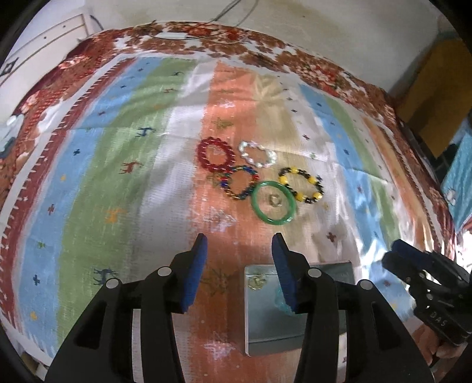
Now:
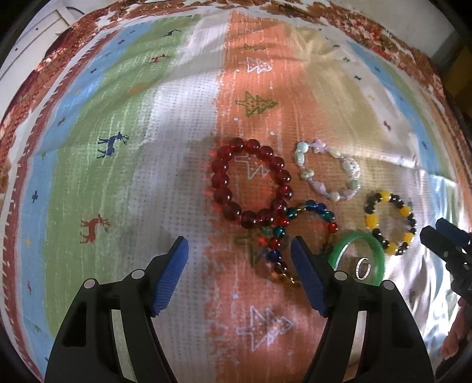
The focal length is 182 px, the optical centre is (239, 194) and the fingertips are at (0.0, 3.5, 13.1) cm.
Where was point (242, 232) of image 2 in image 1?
[210, 173]
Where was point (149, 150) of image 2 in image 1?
[167, 137]
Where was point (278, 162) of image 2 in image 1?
[229, 149]
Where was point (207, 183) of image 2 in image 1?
[195, 154]
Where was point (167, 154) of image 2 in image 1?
[176, 140]
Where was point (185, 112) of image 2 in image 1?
[187, 123]
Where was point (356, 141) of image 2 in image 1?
[276, 143]
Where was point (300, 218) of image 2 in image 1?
[239, 172]
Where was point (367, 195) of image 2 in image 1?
[281, 168]
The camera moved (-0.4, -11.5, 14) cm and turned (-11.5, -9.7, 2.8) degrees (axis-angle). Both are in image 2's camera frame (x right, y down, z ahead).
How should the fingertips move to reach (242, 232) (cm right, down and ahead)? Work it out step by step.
Same point in image 1: (210, 173)
Lens distortion: small
Without the rotation = (210, 173) rotated by (11.5, 9.7, -2.8) degrees = (239, 136)
Parallax in y = 136 - 232 = -96 px
Pixels from centre = 136 - 194 = -58 px
Depth = (focal length × move down - pixels from centre × move ahead) / parallax = (182 × (-11.5) - (-58) × 14) / (-96) = (-2093 - (-812)) / (-96) = -1281 / (-96) = 13.3 cm
Right of the camera = (x - centre x) × depth / focal length = (242 - 239) × 13.3 / 182 = 0.2 cm
Down from the camera = (y - centre y) × depth / focal length = (232 - 194) × 13.3 / 182 = 2.8 cm
Offset = (right, down, depth) - fingertips = (0.2, 2.8, 13.3) - (0.0, 3.5, 13.1) = (0.2, -0.7, 0.2) cm
Between the fingers? yes
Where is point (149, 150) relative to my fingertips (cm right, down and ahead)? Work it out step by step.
Same point in image 1: (167, 137)
Lens distortion: too large to triangulate
Estimated depth ≈ 14.3 cm
Right of the camera ≈ -7.9 cm
Down from the camera ≈ -3.9 cm
Offset = (right, down, depth) - fingertips = (-7.9, -3.9, 14.3) - (0.0, 3.5, 13.1) = (-7.9, -7.4, 1.2) cm
Between the fingers? no
